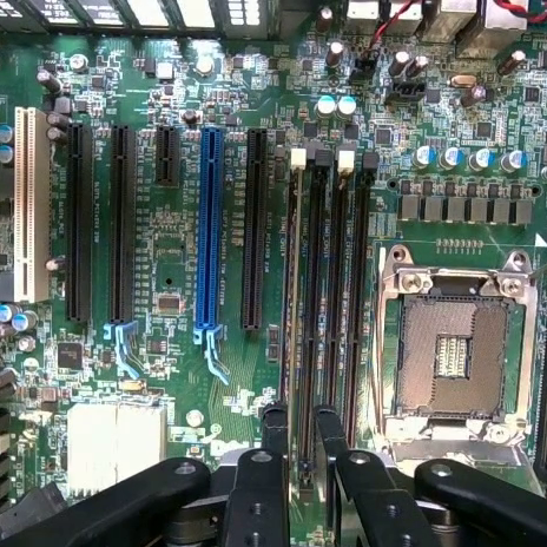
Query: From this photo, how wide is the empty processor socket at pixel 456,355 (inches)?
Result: 1.9 inches
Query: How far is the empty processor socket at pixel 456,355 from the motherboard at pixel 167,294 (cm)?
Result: 13.9 centimeters
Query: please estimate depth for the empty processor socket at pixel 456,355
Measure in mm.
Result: 218 millimeters
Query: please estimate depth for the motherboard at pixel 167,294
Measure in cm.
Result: 21.9 centimeters
